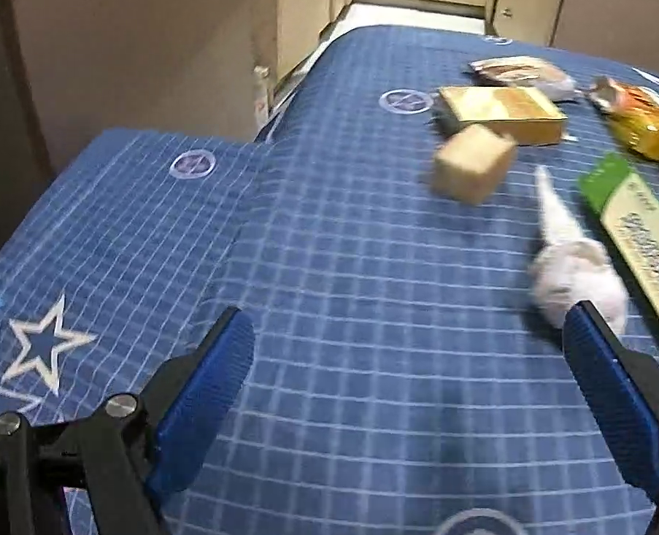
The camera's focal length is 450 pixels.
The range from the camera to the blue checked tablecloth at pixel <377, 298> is 21.2 cm.
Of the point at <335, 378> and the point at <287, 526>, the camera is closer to the point at <287, 526>.
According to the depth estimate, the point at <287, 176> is 27.7 cm from the camera.
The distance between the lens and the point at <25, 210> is 46.6 cm.
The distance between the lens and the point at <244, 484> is 15.3 cm.
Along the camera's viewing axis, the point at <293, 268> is 22.6 cm out.
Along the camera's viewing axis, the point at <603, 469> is 14.5 cm out.
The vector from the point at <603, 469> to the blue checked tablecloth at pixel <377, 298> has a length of 12.9 cm.
